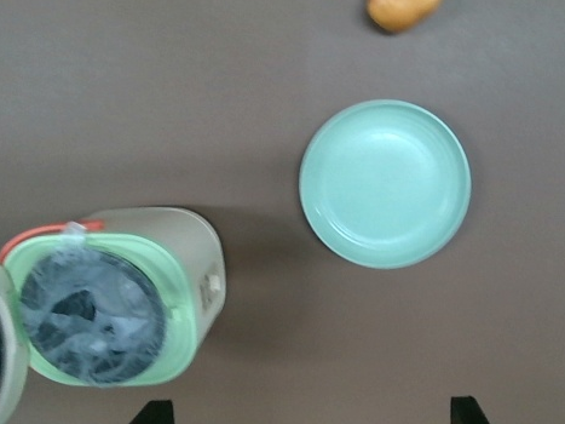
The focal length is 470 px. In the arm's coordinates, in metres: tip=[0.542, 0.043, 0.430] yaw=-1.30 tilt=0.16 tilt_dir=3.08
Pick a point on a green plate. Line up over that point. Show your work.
Green plate: pixel (385, 171)
Where the gripper would land: (357, 179)
Error right in the image ~ 0.034 m
Error up in the image ~ 0.009 m
Image right, in the arm's axes = (cos(yaw), sin(yaw)) = (cos(-1.30), sin(-1.30)) = (0.267, -0.964)
Image up, in the arm's axes = (-sin(yaw), cos(yaw)) = (0.964, 0.267)
Move = error right * image right + error up * image up = 0.034 * (0.267, -0.964) + 0.009 * (0.964, 0.267) = (0.018, -0.030) m
Target = tip + move = (0.542, 0.043) + (0.018, -0.030) = (0.560, 0.013) m
Length of the move = sqrt(0.018**2 + (-0.030)**2) = 0.035 m
Lined up before the move (within 0.02 m)? 0.035 >= 0.02, so no
